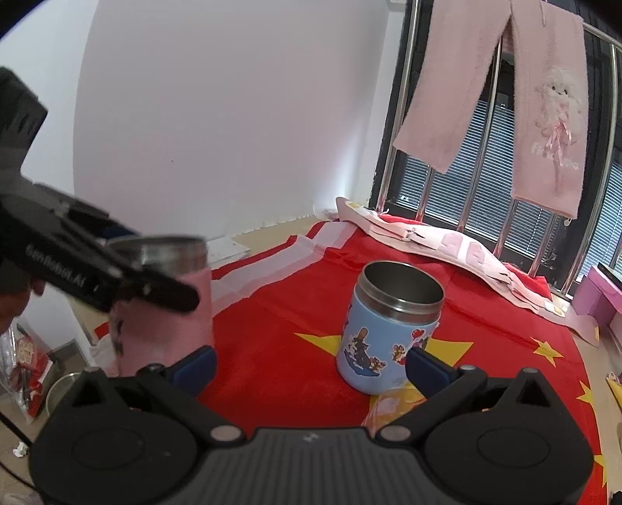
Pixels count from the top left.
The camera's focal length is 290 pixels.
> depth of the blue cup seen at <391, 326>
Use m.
From where the picture was taken, the blue cup seen at <391, 326> is about 0.225 m away.
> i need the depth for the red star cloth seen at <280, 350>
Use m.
Relative to the camera, the red star cloth seen at <280, 350> sits at a depth of 0.312 m.
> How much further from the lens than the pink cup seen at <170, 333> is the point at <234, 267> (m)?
The distance from the camera to the point at <234, 267> minus the distance to the pink cup seen at <170, 333> comes out to 0.298 m.
